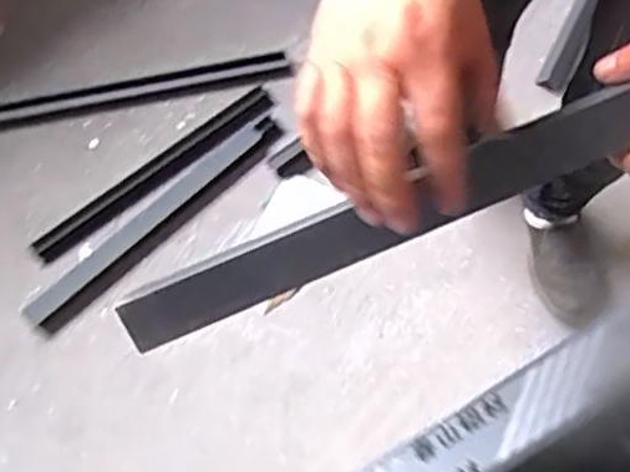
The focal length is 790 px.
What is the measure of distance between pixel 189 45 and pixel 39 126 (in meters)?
0.276

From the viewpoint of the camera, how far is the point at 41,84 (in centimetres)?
132.7

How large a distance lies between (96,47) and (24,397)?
0.572m

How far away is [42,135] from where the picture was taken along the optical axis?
1310 millimetres

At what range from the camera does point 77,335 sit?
4.000 feet

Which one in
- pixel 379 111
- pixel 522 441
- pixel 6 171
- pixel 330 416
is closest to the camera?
pixel 379 111

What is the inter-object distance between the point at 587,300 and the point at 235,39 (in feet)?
2.348

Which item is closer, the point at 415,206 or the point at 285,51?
the point at 415,206

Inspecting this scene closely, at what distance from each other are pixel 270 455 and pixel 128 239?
0.397 metres

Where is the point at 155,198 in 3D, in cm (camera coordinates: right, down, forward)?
(-24.8, -5.7, 126.3)

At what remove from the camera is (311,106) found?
0.406 m

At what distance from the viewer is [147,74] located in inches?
53.11

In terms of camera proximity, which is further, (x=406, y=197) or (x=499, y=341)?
(x=499, y=341)

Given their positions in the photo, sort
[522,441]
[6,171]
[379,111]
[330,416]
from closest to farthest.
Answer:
1. [379,111]
2. [522,441]
3. [330,416]
4. [6,171]

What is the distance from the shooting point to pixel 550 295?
1.189 metres

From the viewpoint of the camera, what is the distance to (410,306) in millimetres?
1190

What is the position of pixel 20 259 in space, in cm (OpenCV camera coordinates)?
(-44.8, 3.8, 125.1)

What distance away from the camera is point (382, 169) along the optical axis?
1.286ft

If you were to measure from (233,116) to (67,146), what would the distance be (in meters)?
0.265

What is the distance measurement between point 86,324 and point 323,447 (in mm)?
406

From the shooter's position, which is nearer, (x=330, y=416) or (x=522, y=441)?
(x=522, y=441)

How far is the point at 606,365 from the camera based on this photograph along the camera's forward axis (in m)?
0.530

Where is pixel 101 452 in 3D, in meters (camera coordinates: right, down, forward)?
(-0.312, 0.318, 1.169)
